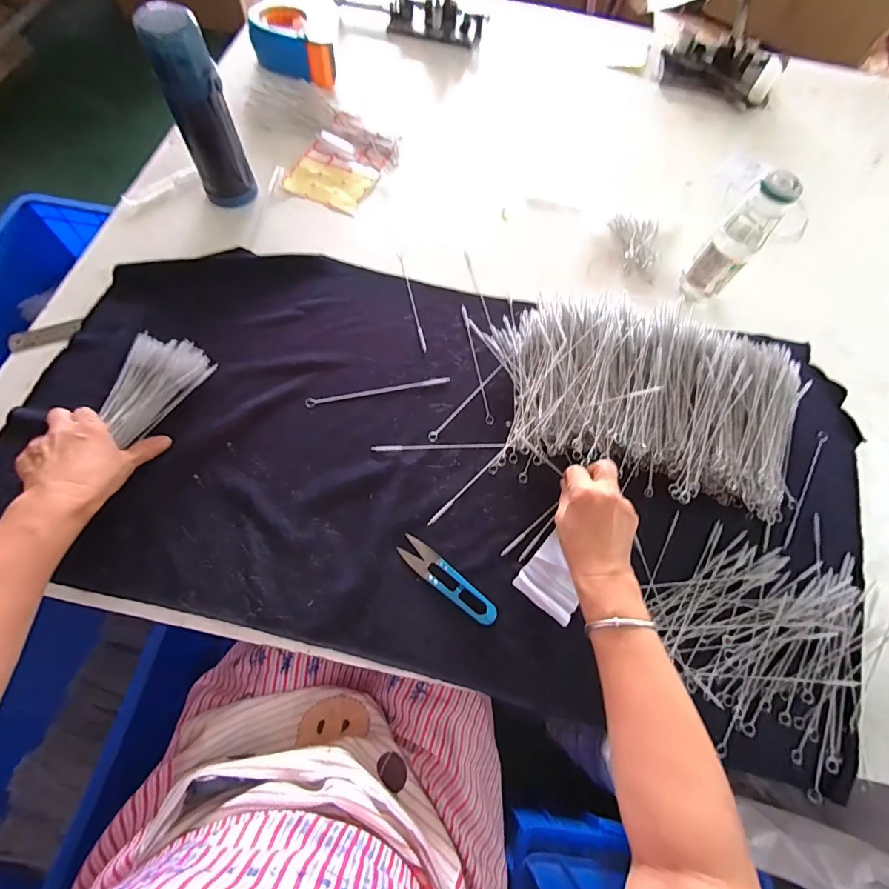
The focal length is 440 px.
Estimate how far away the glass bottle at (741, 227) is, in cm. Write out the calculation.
Opposite edges: (794, 174), (687, 298)
Actual size across the line of sight ≈ 21.0 cm
Size in the image = √((794 − 687)² + (298 − 174)²) = 164 px
Distance from the camera = focal length × actual size ÷ size in the image = 440 × 21.0 ÷ 164 = 56.3 cm
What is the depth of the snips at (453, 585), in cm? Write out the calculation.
Opposite edges: (405, 537), (496, 618)
Actual size across the line of sight ≈ 12.7 cm
Size in the image = √((496 − 405)² + (618 − 537)²) = 122 px
Distance from the camera = focal length × actual size ÷ size in the image = 440 × 12.7 ÷ 122 = 45.8 cm
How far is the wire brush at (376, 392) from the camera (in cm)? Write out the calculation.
Opposite edges: (305, 403), (450, 380)
Actual size across the line of sight ≈ 17.9 cm
Size in the image = √((450 − 305)² + (403 − 380)²) = 147 px
Distance from the camera = focal length × actual size ÷ size in the image = 440 × 17.9 ÷ 147 = 53.6 cm
